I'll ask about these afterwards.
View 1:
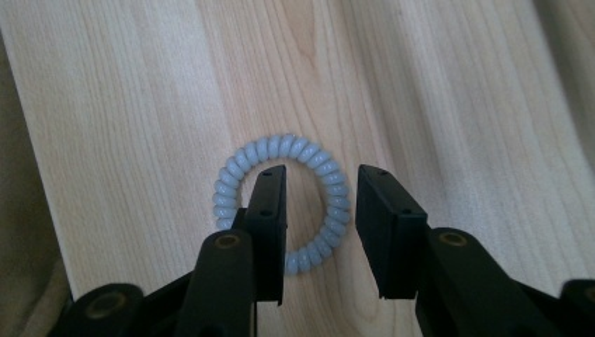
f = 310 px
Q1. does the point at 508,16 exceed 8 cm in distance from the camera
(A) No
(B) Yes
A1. (B) Yes

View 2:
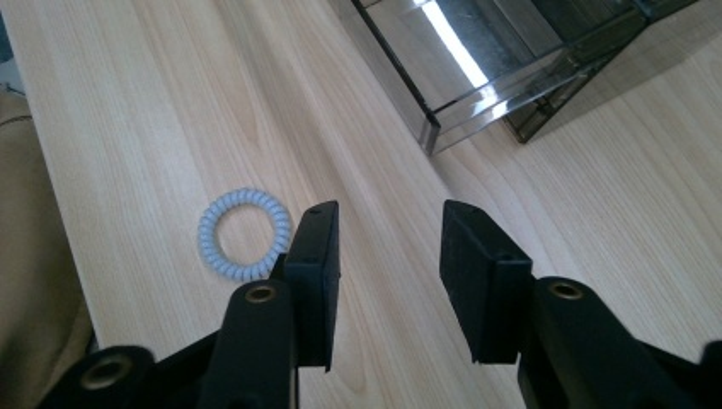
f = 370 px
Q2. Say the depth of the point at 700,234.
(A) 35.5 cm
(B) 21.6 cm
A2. (B) 21.6 cm

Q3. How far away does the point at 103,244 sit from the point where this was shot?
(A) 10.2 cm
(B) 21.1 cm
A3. (B) 21.1 cm

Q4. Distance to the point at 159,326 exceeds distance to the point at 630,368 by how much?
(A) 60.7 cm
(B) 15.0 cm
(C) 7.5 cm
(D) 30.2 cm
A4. (B) 15.0 cm

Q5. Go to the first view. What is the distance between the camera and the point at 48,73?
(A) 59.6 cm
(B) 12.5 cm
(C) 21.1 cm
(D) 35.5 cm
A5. (B) 12.5 cm

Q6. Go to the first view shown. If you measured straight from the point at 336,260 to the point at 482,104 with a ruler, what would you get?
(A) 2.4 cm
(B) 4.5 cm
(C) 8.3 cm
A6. (C) 8.3 cm

